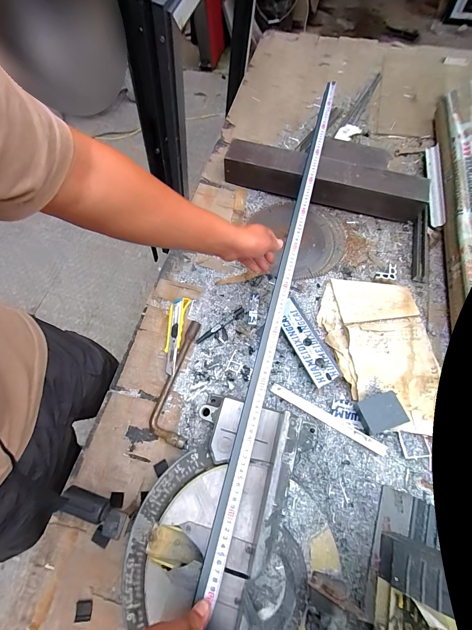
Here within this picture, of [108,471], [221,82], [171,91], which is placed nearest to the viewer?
[171,91]

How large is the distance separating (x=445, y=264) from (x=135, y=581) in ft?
2.928

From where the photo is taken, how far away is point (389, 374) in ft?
1.953

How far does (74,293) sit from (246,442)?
4.482ft

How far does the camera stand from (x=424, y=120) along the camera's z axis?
0.901 m

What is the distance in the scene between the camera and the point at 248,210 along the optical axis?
2.614ft

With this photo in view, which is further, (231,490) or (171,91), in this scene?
(171,91)

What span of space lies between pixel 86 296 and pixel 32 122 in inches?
54.04

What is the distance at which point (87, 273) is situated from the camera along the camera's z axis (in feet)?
5.042

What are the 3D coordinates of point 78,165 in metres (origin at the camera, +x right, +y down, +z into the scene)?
(-0.173, -0.165, 0.314)

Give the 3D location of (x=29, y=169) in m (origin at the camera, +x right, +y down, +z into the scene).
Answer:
(-0.177, -0.124, 0.245)

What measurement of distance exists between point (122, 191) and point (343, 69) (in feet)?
3.556

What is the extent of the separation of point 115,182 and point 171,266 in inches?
14.91

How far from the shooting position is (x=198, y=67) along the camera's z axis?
2.056 metres

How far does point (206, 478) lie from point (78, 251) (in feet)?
5.032

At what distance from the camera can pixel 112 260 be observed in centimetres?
156.1

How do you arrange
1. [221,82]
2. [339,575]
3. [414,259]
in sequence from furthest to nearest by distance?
1. [221,82]
2. [414,259]
3. [339,575]

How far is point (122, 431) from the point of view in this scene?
1.879 feet

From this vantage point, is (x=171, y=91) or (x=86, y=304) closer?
(x=171, y=91)

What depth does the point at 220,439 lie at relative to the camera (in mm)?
493

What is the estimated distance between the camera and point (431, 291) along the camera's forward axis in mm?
691

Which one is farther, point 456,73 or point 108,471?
point 456,73

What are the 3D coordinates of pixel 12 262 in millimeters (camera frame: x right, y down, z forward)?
(-1230, -289, 1572)
